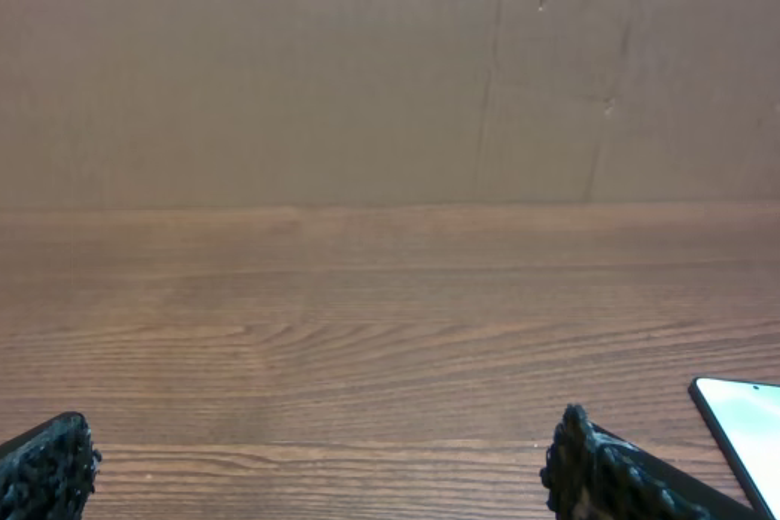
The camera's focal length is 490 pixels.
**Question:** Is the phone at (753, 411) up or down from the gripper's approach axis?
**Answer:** Down

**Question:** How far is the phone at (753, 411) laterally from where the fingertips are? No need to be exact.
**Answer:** Right: 27 cm

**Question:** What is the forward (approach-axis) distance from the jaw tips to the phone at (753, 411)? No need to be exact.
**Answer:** Around 16 cm

